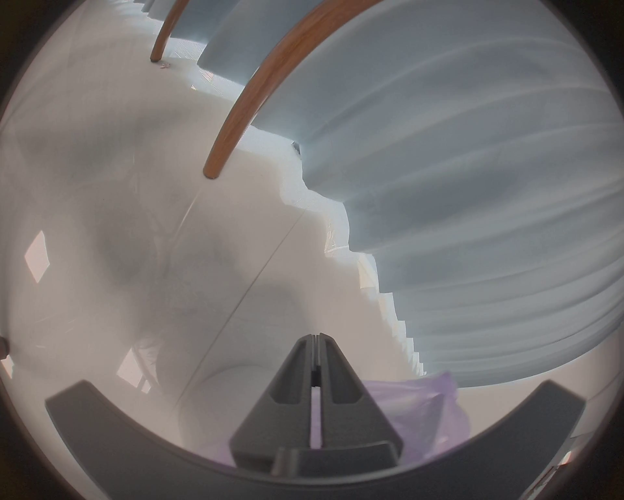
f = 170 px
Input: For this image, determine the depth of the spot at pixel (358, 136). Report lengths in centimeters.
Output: around 26.0 cm
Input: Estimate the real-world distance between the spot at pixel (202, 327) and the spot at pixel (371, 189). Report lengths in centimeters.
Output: around 42.1 cm
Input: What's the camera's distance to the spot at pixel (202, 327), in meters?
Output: around 0.184 m
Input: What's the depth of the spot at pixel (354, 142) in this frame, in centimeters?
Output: around 26.5 cm
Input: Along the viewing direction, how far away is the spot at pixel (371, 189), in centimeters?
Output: around 37.7 cm
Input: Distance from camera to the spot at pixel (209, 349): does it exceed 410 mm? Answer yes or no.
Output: no
